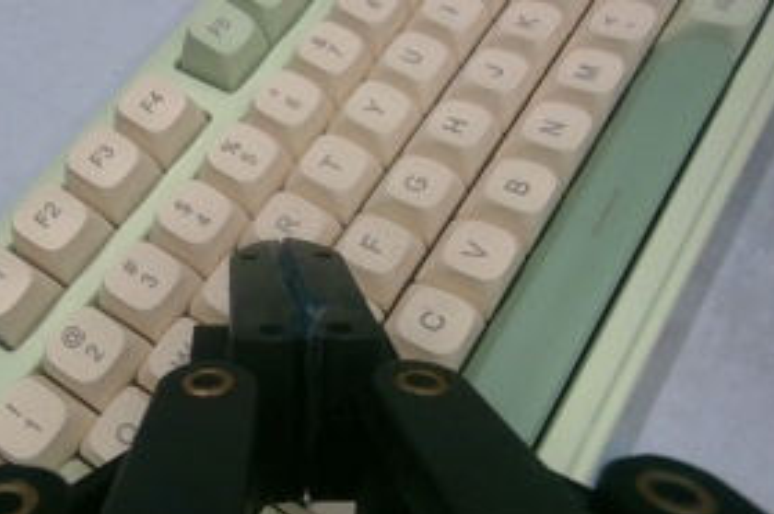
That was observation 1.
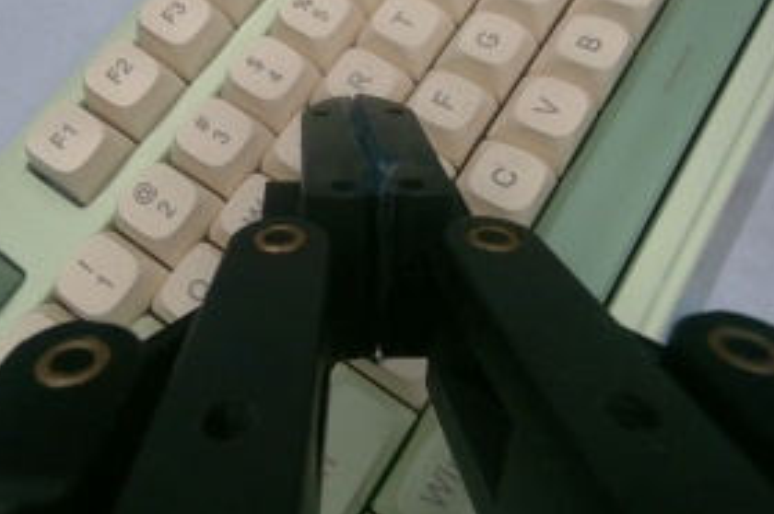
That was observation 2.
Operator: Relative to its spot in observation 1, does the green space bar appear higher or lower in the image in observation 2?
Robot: Higher
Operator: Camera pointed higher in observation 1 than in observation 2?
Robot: Yes
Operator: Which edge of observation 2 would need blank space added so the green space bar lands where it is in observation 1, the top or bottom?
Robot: Top
